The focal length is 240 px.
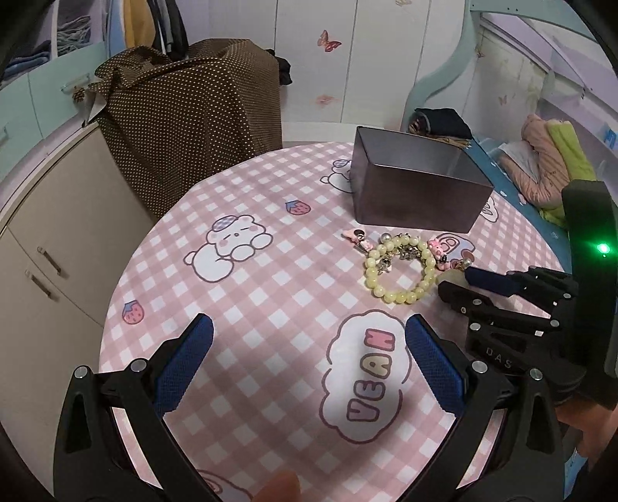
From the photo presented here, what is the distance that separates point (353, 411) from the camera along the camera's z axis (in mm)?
123

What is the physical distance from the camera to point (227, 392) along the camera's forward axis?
12.7 centimetres

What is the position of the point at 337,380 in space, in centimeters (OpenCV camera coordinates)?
(1.8, 8.6, 13.7)

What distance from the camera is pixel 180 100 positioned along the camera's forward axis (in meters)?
0.462

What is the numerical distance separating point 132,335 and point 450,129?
4.624 feet

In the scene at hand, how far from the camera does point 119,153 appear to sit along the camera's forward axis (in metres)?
0.547

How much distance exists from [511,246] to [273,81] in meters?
0.881

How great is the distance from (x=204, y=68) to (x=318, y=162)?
43.0 centimetres

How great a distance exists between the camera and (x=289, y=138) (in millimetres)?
1052

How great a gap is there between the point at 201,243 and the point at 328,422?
184 millimetres

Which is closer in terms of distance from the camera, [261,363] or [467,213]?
[261,363]

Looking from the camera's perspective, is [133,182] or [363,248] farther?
[133,182]

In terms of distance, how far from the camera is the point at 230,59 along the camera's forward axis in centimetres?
43.5

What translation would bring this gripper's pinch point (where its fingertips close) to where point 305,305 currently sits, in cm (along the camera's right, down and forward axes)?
(-0.3, 0.7, 4.3)

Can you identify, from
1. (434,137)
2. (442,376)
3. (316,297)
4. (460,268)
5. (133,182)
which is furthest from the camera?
(434,137)

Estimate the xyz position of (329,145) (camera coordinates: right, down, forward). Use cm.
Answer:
(3.1, -16.0, 34.5)

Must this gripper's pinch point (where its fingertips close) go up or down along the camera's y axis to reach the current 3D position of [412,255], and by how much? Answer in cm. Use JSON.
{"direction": "up", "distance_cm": 2.8}

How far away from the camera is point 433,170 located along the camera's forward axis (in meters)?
0.274

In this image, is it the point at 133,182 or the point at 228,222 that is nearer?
the point at 228,222

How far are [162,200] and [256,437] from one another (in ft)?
2.807

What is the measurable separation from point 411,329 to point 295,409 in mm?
87

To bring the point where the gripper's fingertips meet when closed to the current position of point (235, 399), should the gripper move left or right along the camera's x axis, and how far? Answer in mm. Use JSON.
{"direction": "left", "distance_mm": 48}

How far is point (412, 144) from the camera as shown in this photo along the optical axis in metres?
0.250

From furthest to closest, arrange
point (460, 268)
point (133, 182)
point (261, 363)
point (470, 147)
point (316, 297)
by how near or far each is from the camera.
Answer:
point (470, 147), point (133, 182), point (460, 268), point (316, 297), point (261, 363)

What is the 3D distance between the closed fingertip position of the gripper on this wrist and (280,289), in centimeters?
5.5

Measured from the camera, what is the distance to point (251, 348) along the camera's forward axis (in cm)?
14.9

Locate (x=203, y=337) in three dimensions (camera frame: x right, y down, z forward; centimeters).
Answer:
(-5.0, 4.2, 9.7)
